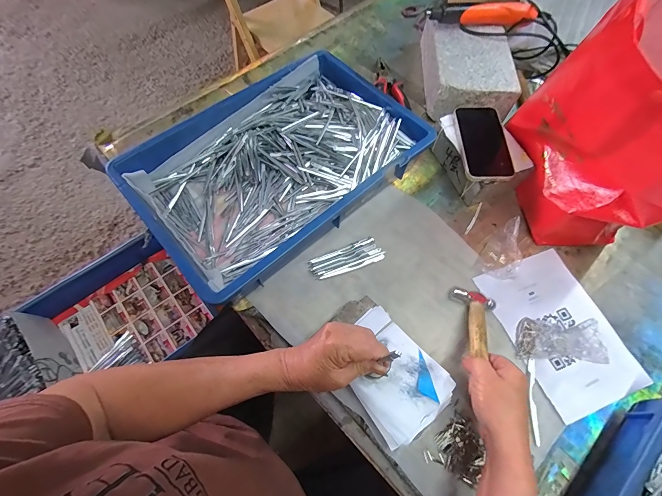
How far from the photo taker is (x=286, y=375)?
33.6 cm

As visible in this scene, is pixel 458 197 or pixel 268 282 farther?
pixel 458 197

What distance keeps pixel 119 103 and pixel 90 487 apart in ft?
4.792

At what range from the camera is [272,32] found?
3.748 ft

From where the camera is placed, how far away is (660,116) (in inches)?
11.78

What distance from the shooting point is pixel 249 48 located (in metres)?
1.123

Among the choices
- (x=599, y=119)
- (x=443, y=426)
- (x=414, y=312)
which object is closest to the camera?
(x=599, y=119)

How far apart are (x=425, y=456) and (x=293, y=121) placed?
0.526m

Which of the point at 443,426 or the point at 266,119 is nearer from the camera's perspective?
the point at 443,426

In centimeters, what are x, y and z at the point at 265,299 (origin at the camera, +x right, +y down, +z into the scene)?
(-9.2, 7.2, 46.3)

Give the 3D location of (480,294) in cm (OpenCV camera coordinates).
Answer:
(21.6, 6.6, 47.2)

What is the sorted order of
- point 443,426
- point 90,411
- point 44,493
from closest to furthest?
point 44,493 < point 90,411 < point 443,426

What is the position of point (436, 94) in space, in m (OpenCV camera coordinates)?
(0.184, -0.267, 0.572)

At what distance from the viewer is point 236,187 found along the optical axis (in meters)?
0.532

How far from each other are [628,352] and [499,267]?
0.192 metres

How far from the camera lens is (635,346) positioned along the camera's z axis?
1.471 feet

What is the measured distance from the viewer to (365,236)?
51.1 cm

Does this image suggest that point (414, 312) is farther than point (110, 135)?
No

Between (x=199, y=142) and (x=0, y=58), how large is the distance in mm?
1313

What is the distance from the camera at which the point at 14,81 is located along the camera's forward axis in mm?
1201

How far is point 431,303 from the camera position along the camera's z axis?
1.575 ft

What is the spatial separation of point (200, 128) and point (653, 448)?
0.696m

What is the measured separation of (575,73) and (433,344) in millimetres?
374
